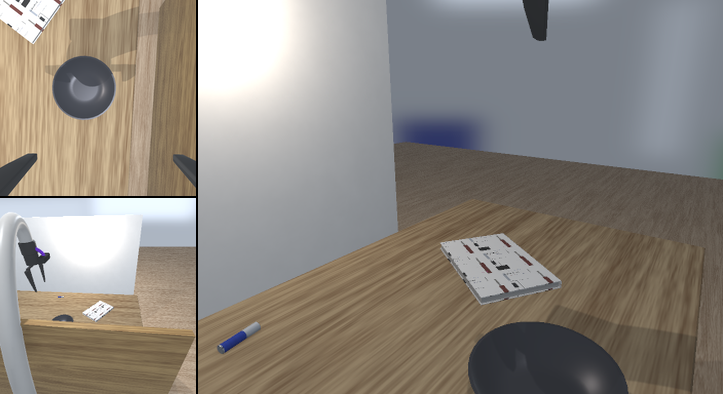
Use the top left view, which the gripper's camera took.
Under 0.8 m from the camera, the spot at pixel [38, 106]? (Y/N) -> Y
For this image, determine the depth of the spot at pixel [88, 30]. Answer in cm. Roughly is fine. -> 41 cm, roughly.
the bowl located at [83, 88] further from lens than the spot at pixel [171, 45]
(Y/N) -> N
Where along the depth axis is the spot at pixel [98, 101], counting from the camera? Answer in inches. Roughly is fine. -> I'd say 16 in.
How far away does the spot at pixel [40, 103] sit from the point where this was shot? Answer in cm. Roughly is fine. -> Its depth is about 43 cm.
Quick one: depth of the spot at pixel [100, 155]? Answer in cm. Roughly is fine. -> I'd estimate 43 cm.
